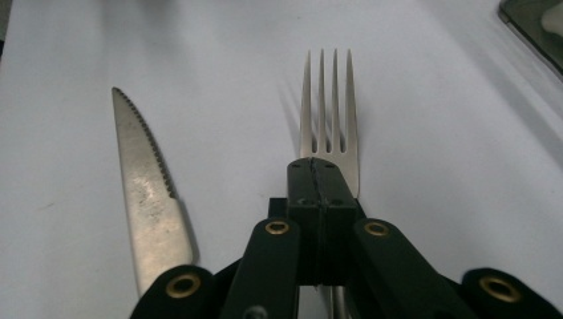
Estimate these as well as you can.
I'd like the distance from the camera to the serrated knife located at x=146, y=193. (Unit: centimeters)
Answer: Roughly 11.4 centimeters.
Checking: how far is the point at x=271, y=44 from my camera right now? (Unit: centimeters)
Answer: The point at x=271, y=44 sits about 15.0 centimeters away.
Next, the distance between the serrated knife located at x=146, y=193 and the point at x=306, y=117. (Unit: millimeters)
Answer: Straight line: 73 millimeters.
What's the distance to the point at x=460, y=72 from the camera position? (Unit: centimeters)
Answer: It's 13.5 centimeters away.
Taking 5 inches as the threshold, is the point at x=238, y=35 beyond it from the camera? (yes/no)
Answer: Yes.
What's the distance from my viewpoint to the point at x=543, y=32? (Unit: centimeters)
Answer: It's about 13.1 centimeters away.
